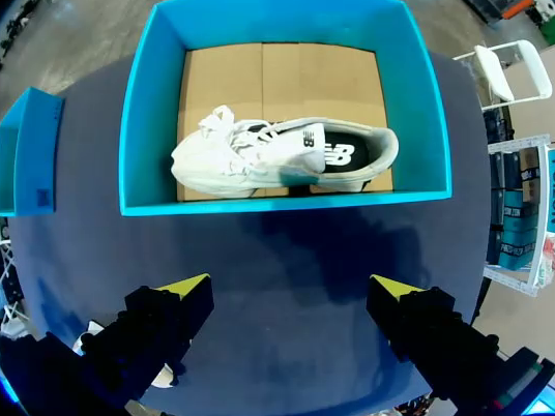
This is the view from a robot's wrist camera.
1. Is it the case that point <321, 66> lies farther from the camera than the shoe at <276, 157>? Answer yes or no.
Yes.
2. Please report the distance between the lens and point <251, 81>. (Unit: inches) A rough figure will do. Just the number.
12
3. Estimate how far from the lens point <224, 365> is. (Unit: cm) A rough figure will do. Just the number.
36
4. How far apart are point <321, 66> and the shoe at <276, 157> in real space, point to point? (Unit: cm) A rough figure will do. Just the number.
22
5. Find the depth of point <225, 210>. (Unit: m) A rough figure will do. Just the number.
0.19
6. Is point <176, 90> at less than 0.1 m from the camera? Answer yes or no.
No.
